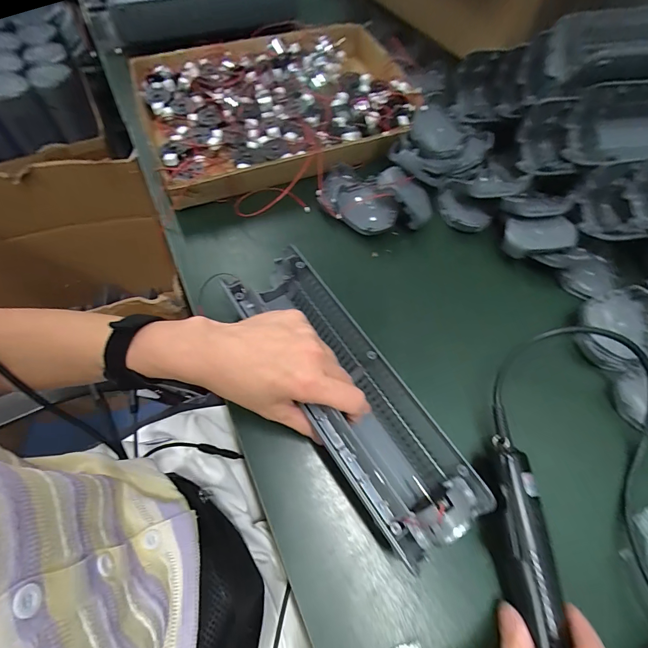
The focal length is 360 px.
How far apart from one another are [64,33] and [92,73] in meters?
0.092

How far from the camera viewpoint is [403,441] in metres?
0.328

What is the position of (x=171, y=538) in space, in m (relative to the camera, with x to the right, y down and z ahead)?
(-0.139, 0.195, 0.327)

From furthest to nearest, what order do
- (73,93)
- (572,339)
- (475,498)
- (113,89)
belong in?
(73,93), (113,89), (572,339), (475,498)

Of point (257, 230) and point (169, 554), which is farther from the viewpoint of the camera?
point (257, 230)

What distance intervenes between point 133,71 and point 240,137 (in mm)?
200

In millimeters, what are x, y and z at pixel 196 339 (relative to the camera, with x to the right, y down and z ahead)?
(-99, 12, 281)

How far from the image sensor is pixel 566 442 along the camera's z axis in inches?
14.70

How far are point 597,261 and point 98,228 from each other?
1016mm

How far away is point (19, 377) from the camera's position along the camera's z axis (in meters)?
0.309

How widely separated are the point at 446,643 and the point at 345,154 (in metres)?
0.508

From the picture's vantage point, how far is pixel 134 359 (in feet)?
0.922

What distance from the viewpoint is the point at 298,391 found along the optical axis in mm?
268

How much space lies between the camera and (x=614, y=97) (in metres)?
0.404

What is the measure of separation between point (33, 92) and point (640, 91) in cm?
102.9

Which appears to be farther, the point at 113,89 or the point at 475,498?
the point at 113,89

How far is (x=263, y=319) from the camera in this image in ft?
0.977

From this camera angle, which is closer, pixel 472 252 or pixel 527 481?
pixel 527 481

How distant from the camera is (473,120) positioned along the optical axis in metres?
0.490

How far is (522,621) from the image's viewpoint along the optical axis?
265 millimetres

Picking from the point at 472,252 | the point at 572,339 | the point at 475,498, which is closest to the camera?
the point at 475,498

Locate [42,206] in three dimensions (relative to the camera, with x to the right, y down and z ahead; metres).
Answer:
(-0.652, -0.272, 0.832)

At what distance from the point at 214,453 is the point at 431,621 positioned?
1.041 feet
